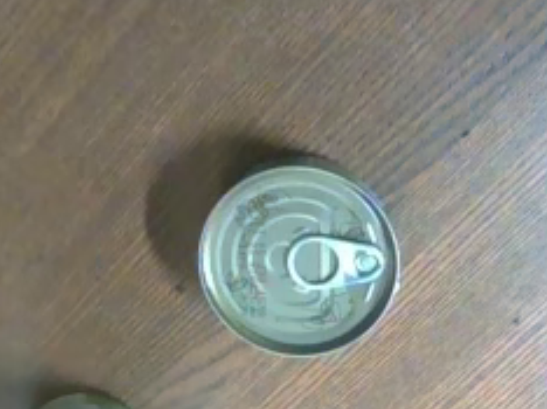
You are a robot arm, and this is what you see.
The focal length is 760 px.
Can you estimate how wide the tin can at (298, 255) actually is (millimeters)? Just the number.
75

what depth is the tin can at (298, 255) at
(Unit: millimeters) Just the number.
291

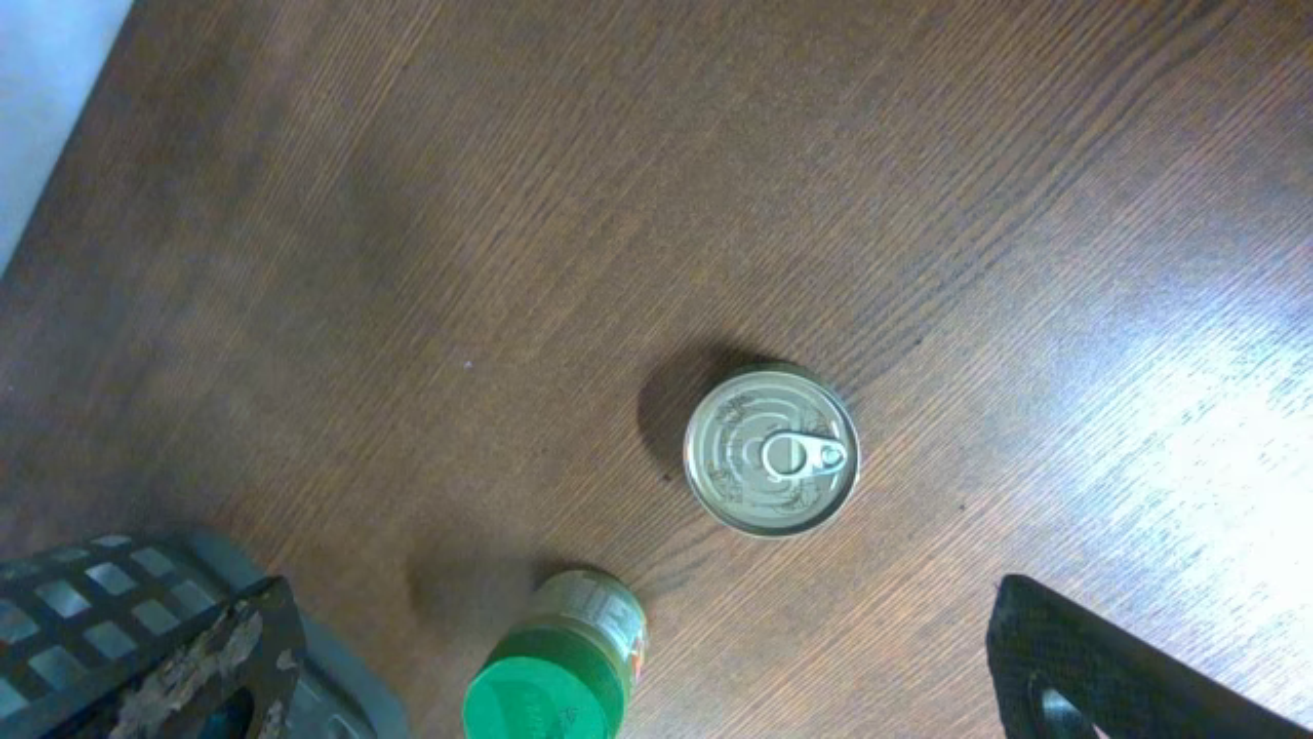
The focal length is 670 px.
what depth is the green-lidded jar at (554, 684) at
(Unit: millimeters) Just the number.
274

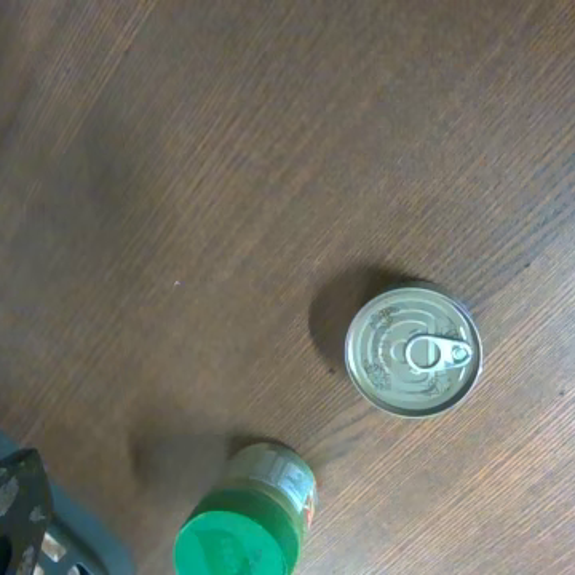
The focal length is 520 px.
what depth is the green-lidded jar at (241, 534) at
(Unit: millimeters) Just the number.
274

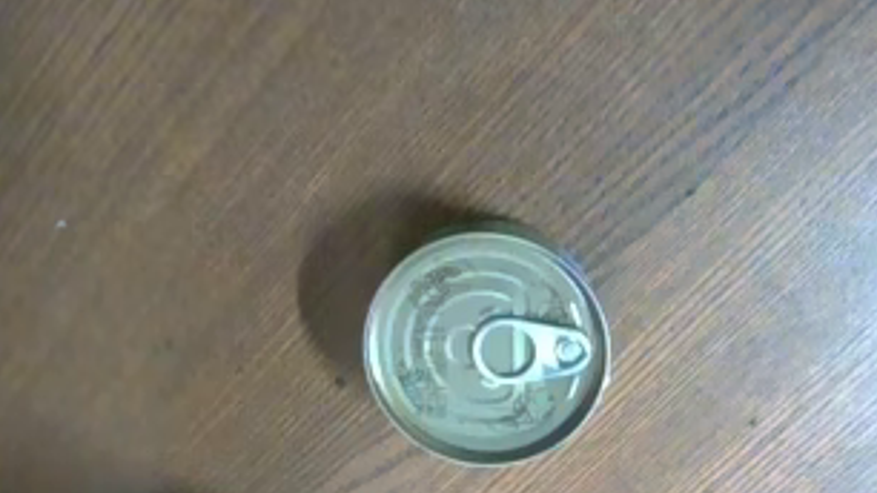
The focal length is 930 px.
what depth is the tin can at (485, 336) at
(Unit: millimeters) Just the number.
290

